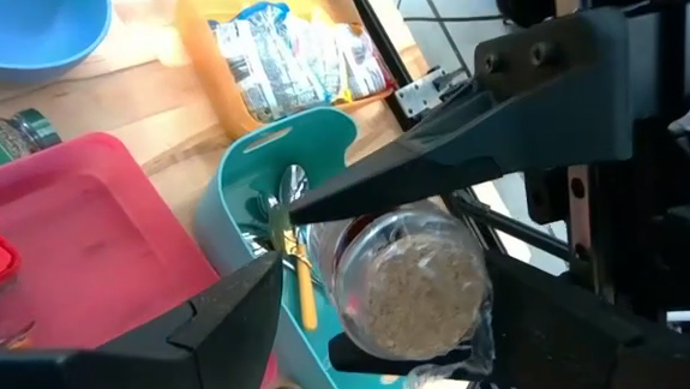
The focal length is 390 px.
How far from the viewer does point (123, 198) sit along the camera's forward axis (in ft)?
1.168

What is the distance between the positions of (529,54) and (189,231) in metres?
0.368

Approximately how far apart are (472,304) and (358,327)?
26 millimetres

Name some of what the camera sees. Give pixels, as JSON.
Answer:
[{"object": "clear jar", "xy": [411, 289]}]

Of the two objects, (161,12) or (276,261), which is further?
(161,12)

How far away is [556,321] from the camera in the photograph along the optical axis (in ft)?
0.239

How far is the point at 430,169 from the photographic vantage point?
0.088 metres

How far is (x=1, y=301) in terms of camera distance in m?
0.289

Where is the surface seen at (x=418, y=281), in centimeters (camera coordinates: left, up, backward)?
(-1.6, -1.9, -8.5)

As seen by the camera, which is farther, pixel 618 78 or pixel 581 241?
pixel 581 241

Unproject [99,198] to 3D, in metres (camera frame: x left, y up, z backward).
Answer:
(0.221, -0.004, -0.348)

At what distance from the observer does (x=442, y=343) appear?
86mm

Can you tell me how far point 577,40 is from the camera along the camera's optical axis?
0.073m

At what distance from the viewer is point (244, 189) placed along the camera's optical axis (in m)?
0.438

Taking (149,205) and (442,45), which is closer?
(149,205)

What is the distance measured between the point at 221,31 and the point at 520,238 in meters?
0.532

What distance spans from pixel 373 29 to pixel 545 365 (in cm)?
68.4

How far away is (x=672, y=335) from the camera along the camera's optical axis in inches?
2.39
